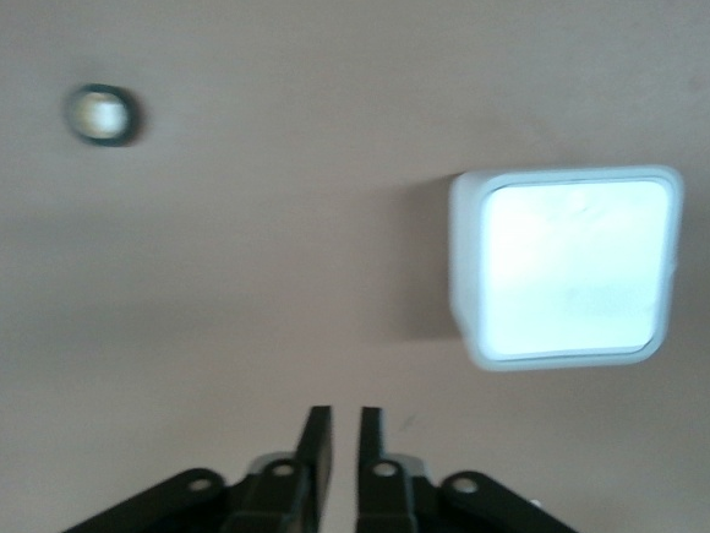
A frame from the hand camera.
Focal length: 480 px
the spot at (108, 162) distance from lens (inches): 17.4
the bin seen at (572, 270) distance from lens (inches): 13.0
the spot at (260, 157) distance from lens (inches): 17.2
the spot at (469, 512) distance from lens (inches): 3.9
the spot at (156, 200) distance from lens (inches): 17.7
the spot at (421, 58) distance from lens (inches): 16.2
